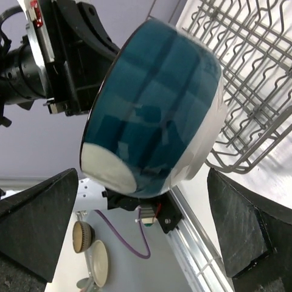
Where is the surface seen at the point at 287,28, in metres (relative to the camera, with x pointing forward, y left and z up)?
(0.359, -0.218, 0.180)

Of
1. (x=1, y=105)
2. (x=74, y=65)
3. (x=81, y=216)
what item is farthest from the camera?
(x=81, y=216)

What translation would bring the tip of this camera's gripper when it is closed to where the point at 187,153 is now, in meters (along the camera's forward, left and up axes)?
(-0.023, -0.025, 0.014)

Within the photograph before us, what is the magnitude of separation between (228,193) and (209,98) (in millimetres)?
48

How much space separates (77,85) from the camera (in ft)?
0.70

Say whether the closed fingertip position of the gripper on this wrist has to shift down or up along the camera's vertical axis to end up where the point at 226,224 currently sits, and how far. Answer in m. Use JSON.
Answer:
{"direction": "down", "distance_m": 0.019}

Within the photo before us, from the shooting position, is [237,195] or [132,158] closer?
[237,195]

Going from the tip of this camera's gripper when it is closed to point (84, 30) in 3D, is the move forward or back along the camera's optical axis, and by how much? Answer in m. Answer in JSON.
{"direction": "forward", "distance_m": 0.050}

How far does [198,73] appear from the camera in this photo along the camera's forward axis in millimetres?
117

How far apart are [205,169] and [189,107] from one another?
38.1 centimetres

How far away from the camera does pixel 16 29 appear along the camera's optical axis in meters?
0.53

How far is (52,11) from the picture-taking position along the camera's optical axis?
0.20 m

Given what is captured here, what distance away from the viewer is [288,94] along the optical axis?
342mm

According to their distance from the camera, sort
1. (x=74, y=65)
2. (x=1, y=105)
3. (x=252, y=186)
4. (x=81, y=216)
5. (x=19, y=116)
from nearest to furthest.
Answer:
(x=74, y=65) < (x=1, y=105) < (x=252, y=186) < (x=19, y=116) < (x=81, y=216)

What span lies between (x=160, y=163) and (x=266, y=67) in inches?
13.69

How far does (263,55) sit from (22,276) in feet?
1.40

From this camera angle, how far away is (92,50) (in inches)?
8.17

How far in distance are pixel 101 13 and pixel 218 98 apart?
53.8 centimetres

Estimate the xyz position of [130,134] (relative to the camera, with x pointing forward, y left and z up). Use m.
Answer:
(0.112, 0.007, 0.006)

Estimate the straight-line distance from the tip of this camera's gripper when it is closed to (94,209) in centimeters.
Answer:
37.9

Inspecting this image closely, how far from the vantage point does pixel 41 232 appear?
0.10 metres

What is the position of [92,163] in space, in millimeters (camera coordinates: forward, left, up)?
(126, 28, -9)

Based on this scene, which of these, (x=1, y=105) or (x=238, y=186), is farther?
(x=1, y=105)

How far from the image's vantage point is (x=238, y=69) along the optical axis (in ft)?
1.39

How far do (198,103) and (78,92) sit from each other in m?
0.13

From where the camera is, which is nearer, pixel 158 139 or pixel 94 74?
pixel 158 139

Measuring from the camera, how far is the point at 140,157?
118 millimetres
